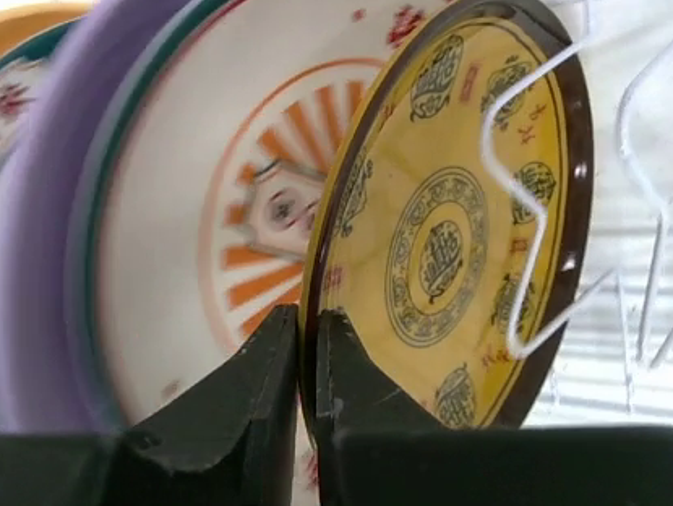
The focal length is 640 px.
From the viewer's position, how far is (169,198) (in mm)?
162

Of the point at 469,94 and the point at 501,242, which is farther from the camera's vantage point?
the point at 501,242

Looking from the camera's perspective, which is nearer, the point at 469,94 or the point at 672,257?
the point at 469,94

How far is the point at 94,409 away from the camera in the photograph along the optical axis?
15.0cm

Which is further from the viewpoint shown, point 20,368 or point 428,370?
point 428,370

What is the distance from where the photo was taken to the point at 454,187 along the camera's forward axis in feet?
0.62

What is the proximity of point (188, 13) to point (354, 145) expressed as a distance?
0.05 m

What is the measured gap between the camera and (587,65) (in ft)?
0.75

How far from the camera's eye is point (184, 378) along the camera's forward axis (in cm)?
17.5

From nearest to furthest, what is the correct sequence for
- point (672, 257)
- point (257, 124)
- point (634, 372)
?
point (257, 124), point (672, 257), point (634, 372)

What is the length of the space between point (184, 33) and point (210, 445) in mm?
109

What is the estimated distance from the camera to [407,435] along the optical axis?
0.03 metres

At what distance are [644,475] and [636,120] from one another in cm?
22.6

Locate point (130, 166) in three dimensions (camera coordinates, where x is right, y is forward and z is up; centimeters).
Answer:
(-4.9, 14.9, 2.1)

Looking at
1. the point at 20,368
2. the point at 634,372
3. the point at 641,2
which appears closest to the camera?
the point at 20,368

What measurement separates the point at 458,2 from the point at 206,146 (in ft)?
0.24

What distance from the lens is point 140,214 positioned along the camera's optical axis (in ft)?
0.51

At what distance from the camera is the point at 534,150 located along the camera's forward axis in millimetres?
213

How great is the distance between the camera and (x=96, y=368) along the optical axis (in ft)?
0.49

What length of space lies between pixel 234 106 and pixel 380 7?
0.186 ft

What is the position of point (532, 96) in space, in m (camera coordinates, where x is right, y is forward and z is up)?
(0.062, 0.201, 0.050)

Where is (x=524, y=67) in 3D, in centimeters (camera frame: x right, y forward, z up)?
(5.7, 19.1, 5.6)

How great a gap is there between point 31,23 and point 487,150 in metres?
0.15
